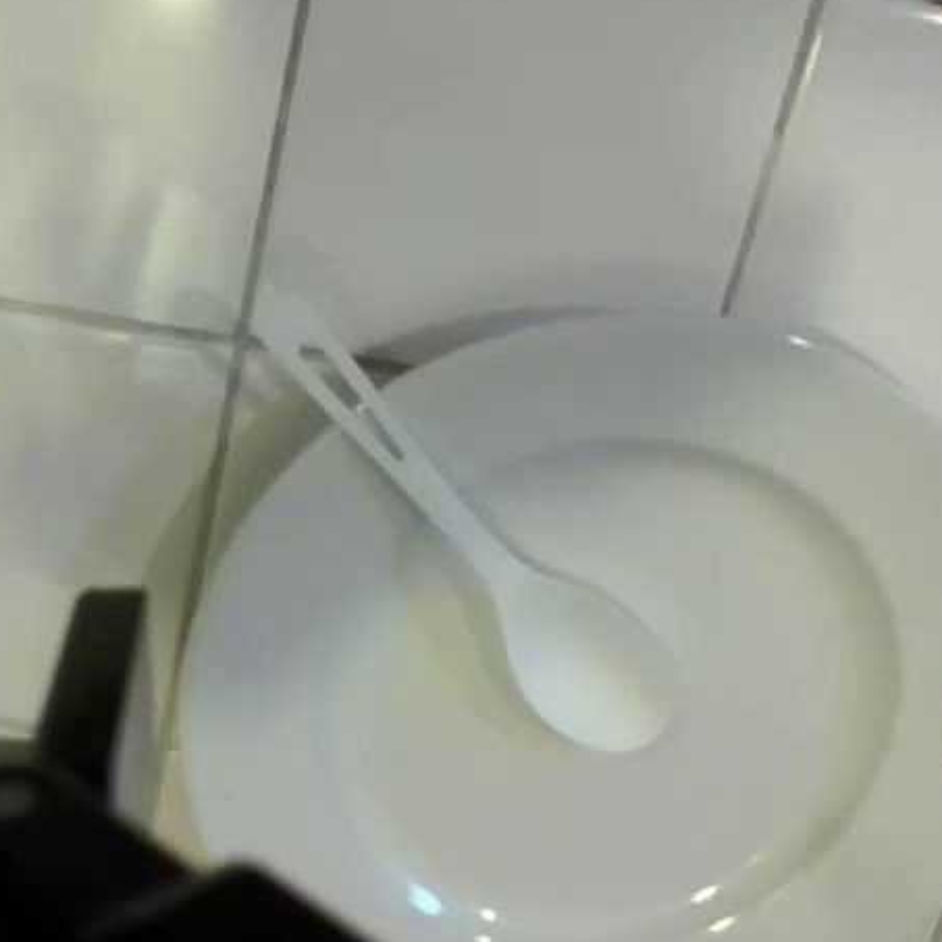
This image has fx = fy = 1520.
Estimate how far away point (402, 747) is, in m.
0.393
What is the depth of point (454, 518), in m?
0.358
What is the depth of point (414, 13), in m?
0.334
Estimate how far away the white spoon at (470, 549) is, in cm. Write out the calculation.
Actual span ≈ 14.6 cm
Endpoints: (257, 336), (656, 736)
Span in the image = √((656 − 257)² + (736 − 336)²) = 565 px
Depth = focal length × actual span / span in the image = 1520 × 14.6 / 565 = 39.3 cm
